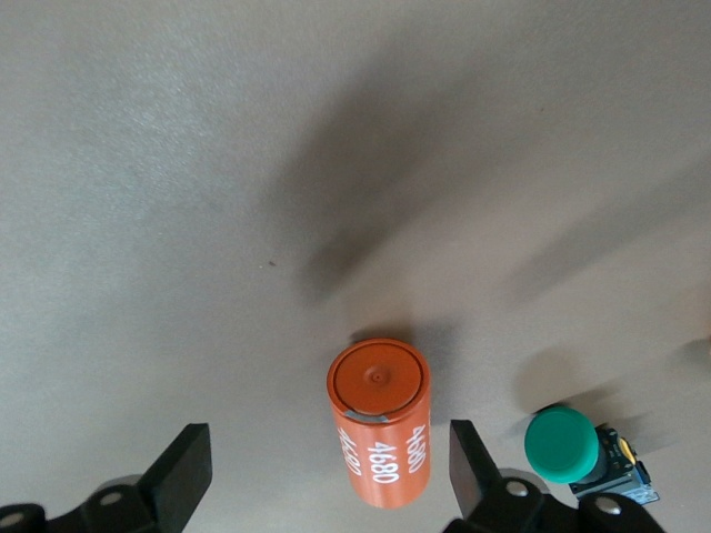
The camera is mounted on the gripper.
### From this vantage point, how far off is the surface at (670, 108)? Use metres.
0.136 meters

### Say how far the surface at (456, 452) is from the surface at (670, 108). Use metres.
0.130 meters

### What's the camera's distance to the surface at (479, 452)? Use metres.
0.126 meters

